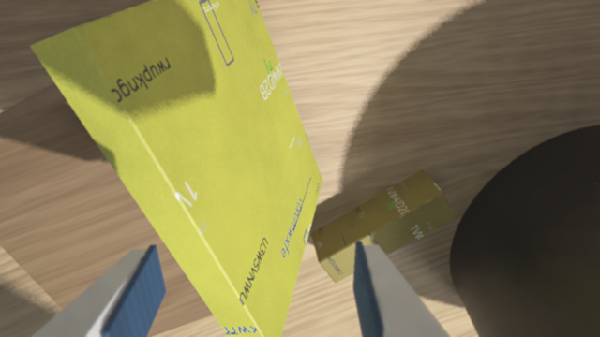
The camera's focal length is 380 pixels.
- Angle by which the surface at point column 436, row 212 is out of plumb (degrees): 90
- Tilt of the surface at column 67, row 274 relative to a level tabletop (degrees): 0
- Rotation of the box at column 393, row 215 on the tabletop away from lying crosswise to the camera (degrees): 31
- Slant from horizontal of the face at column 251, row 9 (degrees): 70
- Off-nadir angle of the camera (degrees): 28
